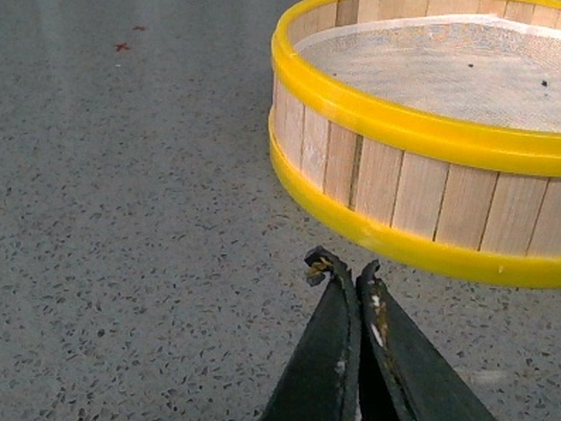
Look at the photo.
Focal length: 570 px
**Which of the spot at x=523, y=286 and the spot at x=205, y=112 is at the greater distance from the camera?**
It would be the spot at x=205, y=112.

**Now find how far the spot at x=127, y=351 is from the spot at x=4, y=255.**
Best guess: 3.0 inches.

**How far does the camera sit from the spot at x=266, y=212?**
10.3 inches or so.

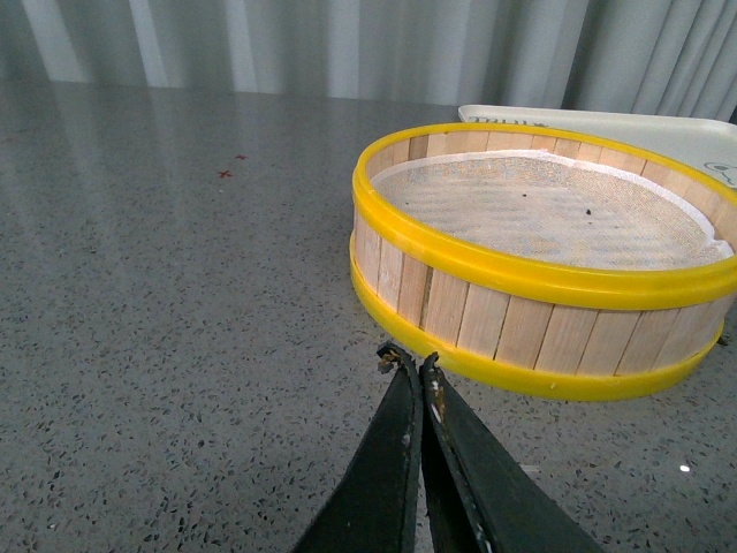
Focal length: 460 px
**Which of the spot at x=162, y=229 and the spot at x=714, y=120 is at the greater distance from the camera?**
It would be the spot at x=714, y=120.

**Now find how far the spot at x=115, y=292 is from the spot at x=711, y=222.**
Best guess: 13.6 inches.

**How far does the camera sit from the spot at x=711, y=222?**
10.4 inches or so.

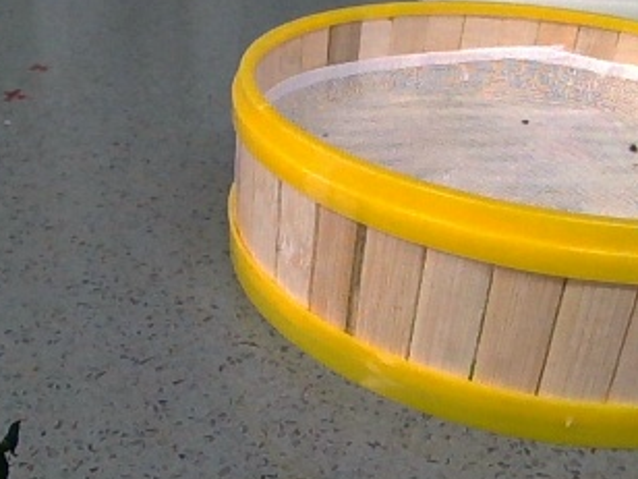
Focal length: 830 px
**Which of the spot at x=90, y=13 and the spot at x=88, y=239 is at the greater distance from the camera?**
It would be the spot at x=90, y=13.

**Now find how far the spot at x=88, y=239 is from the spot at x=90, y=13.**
Best guess: 13.5 inches.

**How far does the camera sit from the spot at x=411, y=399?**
9.2 inches or so.

